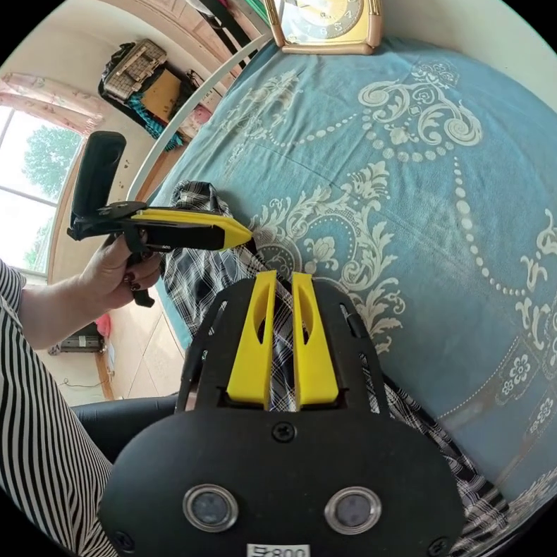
Can you tell if point column 408, row 194 is more than 0.4 meters away from the camera? Write 1 for yes and 0 for no. 0
Point column 441, row 330 is how far from the camera? [m] A rough figure will do. About 0.19 meters
How much distance separates the camera from point column 427, row 319? [m] A rough figure will do. About 0.21 meters
the depth at point column 198, row 421? [m] A rough figure will do. About 0.05 meters
how far past point column 401, row 267 is point column 182, row 267, depth-wise
[m] A rough figure will do. About 0.19 meters
Determine whether point column 239, row 191 is positioned at a distance of less than 0.8 meters from the camera. Write 1 for yes and 0 for no. 1
